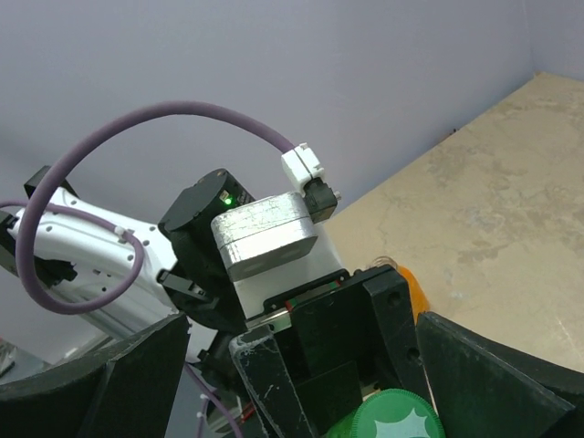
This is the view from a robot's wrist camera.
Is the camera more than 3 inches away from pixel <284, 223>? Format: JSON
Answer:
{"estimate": true}
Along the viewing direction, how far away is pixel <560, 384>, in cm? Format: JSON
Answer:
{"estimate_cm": 6.8}
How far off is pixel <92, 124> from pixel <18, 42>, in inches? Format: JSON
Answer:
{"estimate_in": 5.6}
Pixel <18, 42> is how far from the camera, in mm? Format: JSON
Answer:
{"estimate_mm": 578}
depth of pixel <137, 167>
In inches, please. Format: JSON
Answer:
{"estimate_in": 28.0}
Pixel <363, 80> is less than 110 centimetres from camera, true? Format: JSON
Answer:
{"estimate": true}
